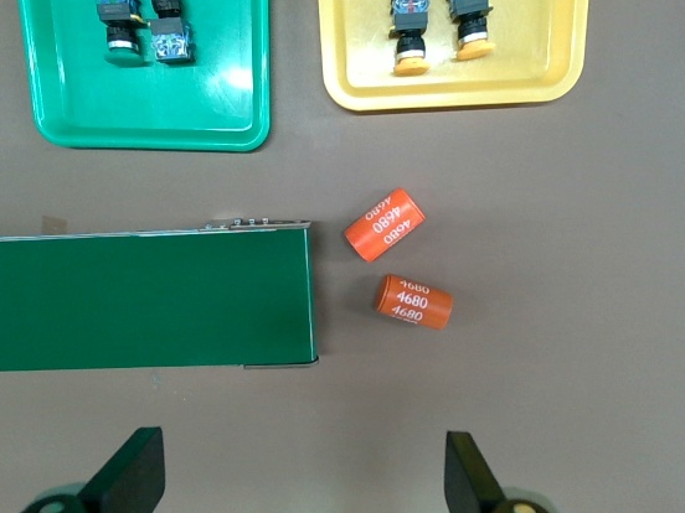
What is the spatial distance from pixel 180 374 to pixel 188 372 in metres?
0.011

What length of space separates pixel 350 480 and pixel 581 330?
355 millimetres

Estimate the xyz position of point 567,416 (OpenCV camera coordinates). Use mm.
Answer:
(289, 206, 608)

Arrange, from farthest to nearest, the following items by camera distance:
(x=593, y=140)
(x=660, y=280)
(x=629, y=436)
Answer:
(x=629, y=436), (x=660, y=280), (x=593, y=140)

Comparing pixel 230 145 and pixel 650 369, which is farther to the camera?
pixel 650 369

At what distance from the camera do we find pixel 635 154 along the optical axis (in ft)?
1.751

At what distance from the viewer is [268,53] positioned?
0.502 metres

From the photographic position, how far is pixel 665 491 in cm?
63.1

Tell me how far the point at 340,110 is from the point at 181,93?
0.175 meters

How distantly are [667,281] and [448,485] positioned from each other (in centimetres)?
55.4

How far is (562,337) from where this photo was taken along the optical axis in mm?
584

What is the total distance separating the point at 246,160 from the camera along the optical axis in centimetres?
54.3

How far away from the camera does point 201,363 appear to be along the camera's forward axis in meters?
0.523

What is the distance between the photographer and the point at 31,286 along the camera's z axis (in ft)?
1.666

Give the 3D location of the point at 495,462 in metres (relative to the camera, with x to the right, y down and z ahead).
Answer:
(0.202, 0.273, 0.625)

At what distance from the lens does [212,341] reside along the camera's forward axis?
0.519 m

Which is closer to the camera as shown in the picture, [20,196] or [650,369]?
[20,196]

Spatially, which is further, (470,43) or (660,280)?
(660,280)

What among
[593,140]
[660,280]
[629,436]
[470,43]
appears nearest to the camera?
[470,43]

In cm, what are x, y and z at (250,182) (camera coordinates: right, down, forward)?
(-10.5, -8.4, 54.9)

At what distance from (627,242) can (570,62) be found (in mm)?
216

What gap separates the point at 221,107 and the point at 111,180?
15.5 cm

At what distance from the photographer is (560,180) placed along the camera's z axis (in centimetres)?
54.2
